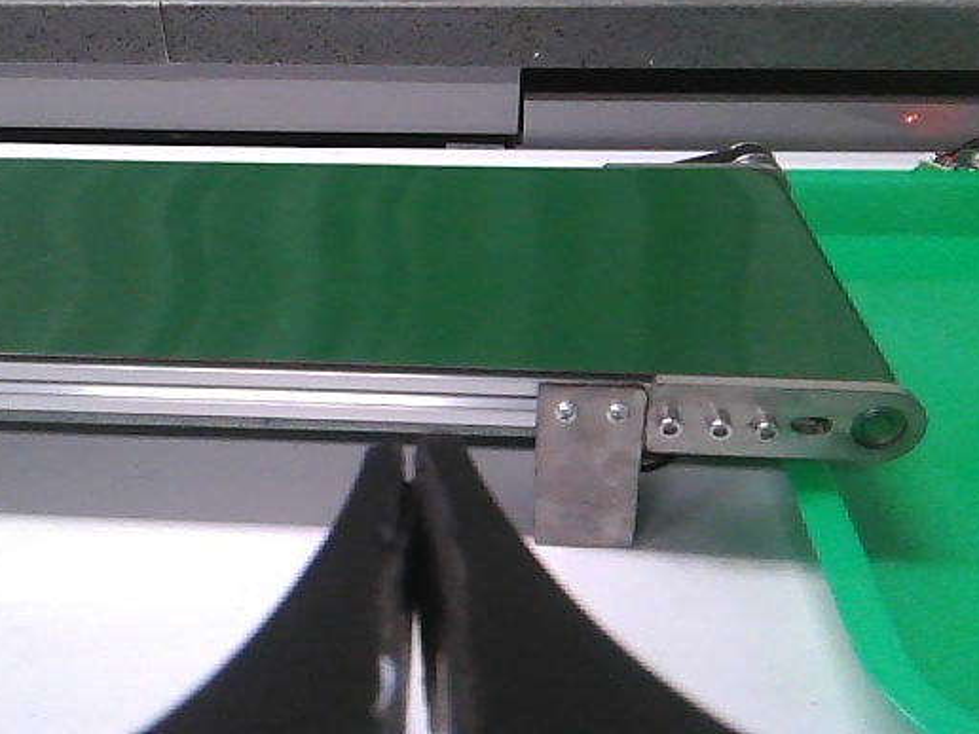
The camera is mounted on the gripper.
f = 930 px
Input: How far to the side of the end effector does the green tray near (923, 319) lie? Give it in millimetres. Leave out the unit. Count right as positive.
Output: 229
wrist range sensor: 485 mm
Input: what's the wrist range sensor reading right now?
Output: the wrist range sensor reads 485 mm.
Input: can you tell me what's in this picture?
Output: a small conveyor with an empty green belt sits on a white surface, with a bright green tray at its right end and dark gripper fingers in the foreground.
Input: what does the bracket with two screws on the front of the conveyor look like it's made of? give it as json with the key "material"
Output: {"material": "metal"}
